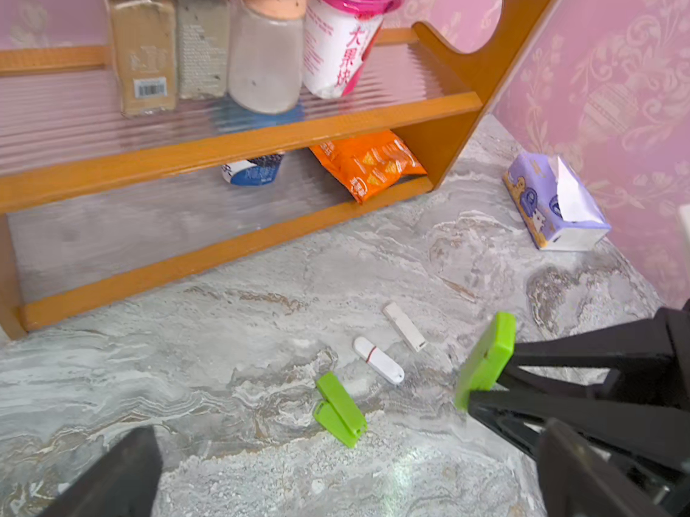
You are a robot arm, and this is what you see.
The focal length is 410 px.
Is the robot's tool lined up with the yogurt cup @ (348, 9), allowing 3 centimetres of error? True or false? False.
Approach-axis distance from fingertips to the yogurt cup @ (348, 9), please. 28.6 centimetres more.
